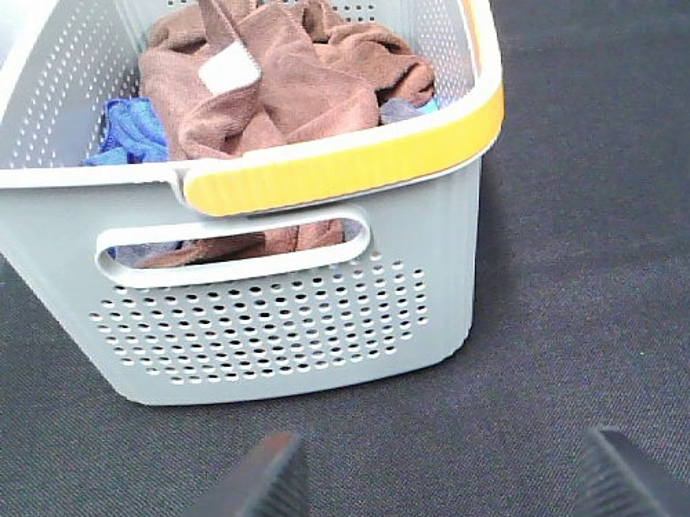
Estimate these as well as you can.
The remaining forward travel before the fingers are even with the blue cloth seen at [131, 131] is thirty-nine centimetres.
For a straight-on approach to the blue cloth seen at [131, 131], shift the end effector twenty-one centimetres to the left and one centimetre up.
